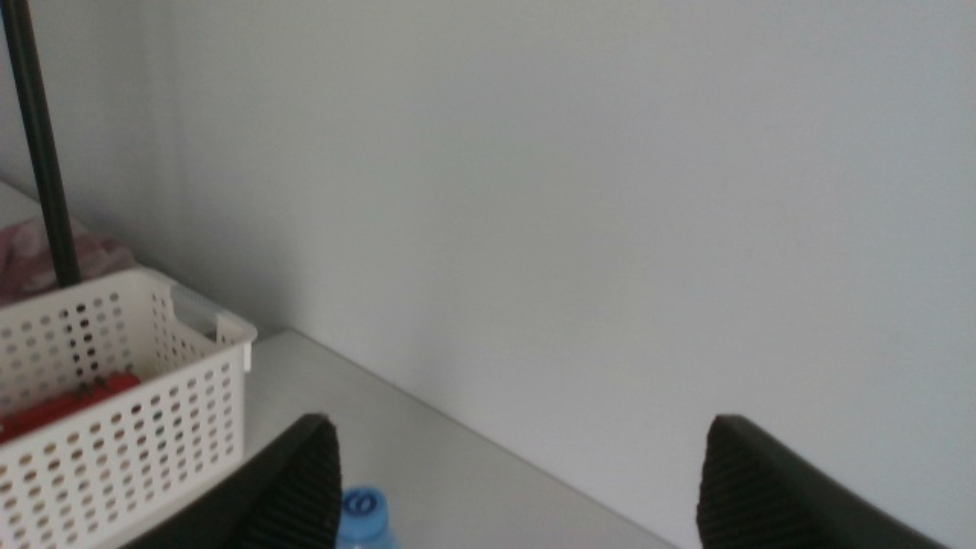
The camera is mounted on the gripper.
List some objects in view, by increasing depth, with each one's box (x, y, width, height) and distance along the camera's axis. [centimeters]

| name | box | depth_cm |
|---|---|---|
| white plastic basket | [0, 268, 256, 281] | 49.7 |
| red object | [0, 374, 140, 70] | 63.1 |
| pink cloth | [0, 218, 136, 89] | 80.9 |

